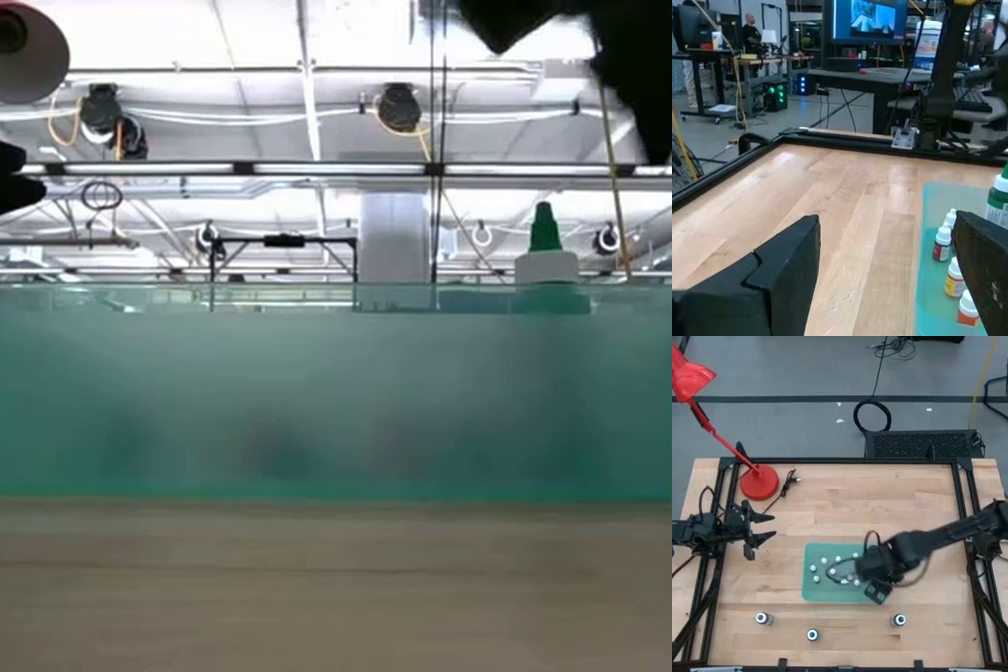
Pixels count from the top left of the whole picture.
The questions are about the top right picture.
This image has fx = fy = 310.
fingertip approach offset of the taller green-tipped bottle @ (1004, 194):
0.246 metres
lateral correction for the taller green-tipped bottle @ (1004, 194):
right
